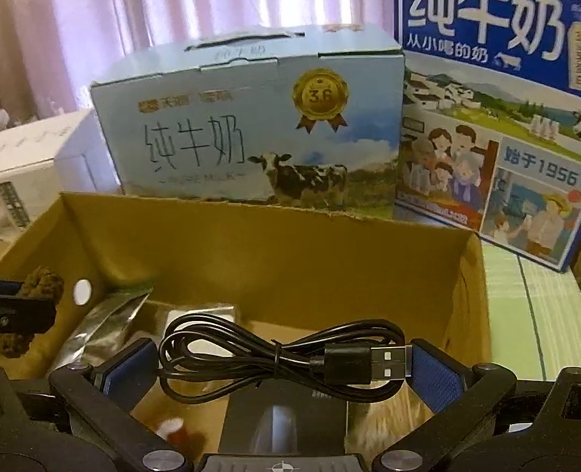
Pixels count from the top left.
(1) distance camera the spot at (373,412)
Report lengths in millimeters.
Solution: 245
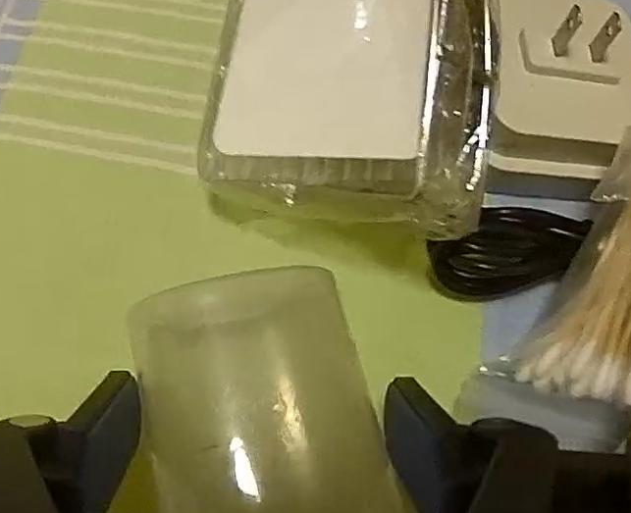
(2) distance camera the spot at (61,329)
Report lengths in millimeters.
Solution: 175
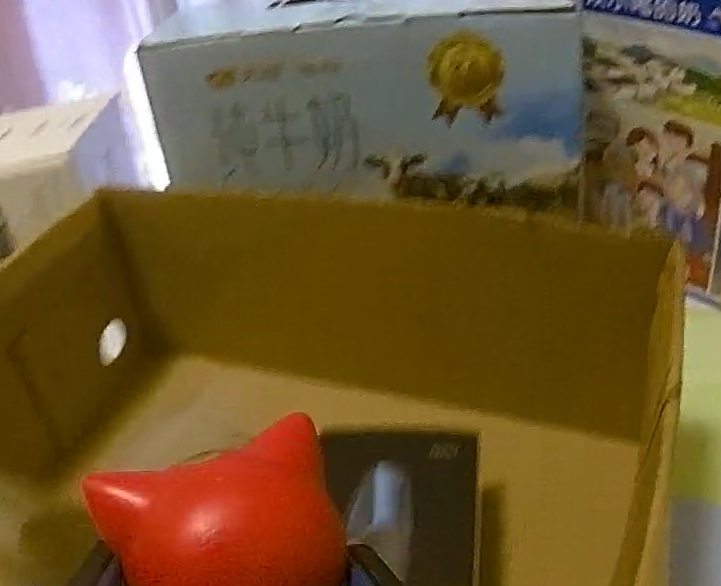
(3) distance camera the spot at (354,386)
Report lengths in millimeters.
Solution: 440
